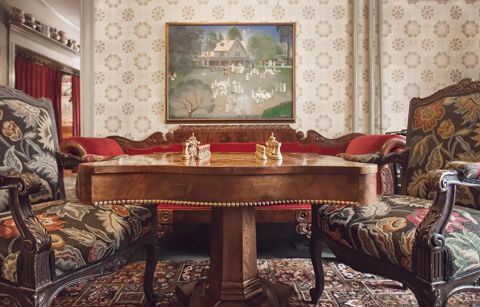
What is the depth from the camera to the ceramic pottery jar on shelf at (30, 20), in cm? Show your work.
Edges: (30, 14), (30, 27)
Physical size across the line of sight ~ 26.7 cm
Apparent size = 27 - 14 = 13 px
Focal length ~ 300 px
Distance = focal length * physical size / apparent size = 300 * 26.7 / 13 = 616.2 cm
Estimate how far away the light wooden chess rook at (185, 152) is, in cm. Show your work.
Edges: (185, 141), (185, 160)
Physical size across the line of sight ~ 7.5 cm
Apparent size = 160 - 141 = 19 px
Distance = focal length * physical size / apparent size = 300 * 7.5 / 19 = 118.4 cm
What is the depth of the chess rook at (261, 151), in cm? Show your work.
Edges: (260, 144), (260, 159)
Physical size across the line of sight ~ 6.8 cm
Apparent size = 159 - 144 = 15 px
Distance = focal length * physical size / apparent size = 300 * 6.8 / 15 = 136.0 cm
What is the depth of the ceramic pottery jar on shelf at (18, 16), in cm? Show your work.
Edges: (17, 8), (17, 22)
Physical size across the line of sight ~ 27.4 cm
Apparent size = 22 - 8 = 14 px
Distance = focal length * physical size / apparent size = 300 * 27.4 / 14 = 587.1 cm
